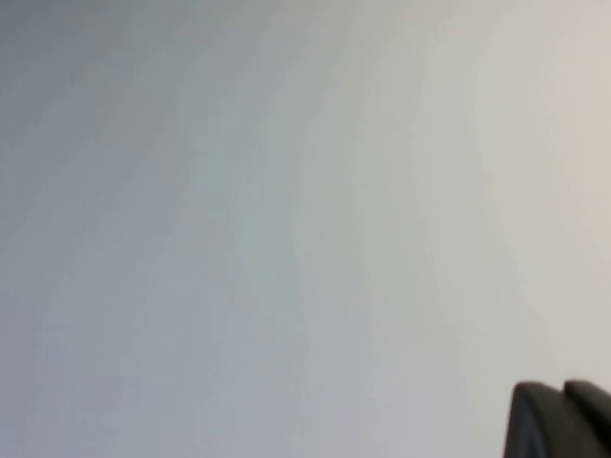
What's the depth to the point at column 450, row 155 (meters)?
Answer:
0.48m.
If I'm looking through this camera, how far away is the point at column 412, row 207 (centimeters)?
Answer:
47cm.
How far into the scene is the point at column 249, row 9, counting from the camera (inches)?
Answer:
21in.
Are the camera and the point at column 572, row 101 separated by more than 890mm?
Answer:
No.
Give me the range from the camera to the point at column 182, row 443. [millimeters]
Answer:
414mm.
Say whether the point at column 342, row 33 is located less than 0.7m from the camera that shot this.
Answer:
Yes.
